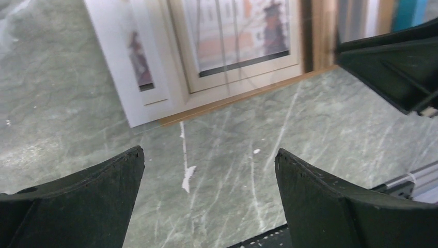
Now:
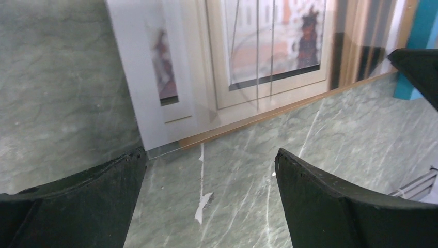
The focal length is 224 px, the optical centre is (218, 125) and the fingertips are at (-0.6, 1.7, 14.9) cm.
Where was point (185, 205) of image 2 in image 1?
[172, 176]
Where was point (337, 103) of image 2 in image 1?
[316, 85]
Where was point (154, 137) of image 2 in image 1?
[138, 117]
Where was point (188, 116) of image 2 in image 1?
[165, 99]
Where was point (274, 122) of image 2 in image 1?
[249, 104]
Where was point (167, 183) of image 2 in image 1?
[154, 156]
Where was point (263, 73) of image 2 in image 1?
[230, 61]
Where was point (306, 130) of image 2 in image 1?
[284, 112]
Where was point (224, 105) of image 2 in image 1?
[196, 89]
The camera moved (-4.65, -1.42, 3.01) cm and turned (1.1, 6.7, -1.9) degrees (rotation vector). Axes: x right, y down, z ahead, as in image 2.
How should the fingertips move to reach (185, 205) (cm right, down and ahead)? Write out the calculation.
Match in image 1: (172, 176)
Lens distortion: small
Corrected for the turn = (172, 176) rotated by (-1.1, -6.7, 1.9) degrees = (142, 180)
Parallax in x = 142 - 185 = -43 px
Pixels from centre = 142 - 218 = -76 px
Depth = (focal length * move right - pixels from centre * move ahead) / parallax = (224 * (-4.65) - (-76) * 3.01) / (-43) = (-1041.6 - (-228.76)) / (-43) = -812.84 / (-43) = 18.9 cm
Right of the camera = (x - centre x) * depth / focal length = (185 - 218) * 18.9 / 224 = -2.8 cm
Down from the camera = (y - centre y) * depth / focal length = (205 - 125) * 18.9 / 224 = 6.8 cm
From the fingertips = (right, down, depth) - fingertips = (-2.8, 6.8, 18.9) - (-0.6, 1.7, 14.9) = (-2.2, 5.1, 4.0) cm
If I closed now, would that point be between the fingertips? no
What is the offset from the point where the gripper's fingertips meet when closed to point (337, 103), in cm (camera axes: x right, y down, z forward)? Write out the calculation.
Match in image 1: (316, 85)
Lens distortion: small
Corrected for the turn = (316, 85) rotated by (-1.1, -6.7, 1.9) degrees = (287, 94)
Parallax in x = 287 - 337 = -50 px
Pixels from centre = 287 - 218 = 69 px
Depth = (focal length * move right - pixels from centre * move ahead) / parallax = (224 * (-4.65) - 69 * 3.01) / (-50) = (-1041.6 - 207.69) / (-50) = -1249.29 / (-50) = 25.0 cm
Right of the camera = (x - centre x) * depth / focal length = (337 - 218) * 25.0 / 224 = 13.3 cm
Down from the camera = (y - centre y) * depth / focal length = (103 - 125) * 25.0 / 224 = -2.5 cm
From the fingertips = (right, down, depth) - fingertips = (13.3, -2.5, 25.0) - (-0.6, 1.7, 14.9) = (13.9, -4.2, 10.1) cm
If I closed now, would that point be between the fingertips? no
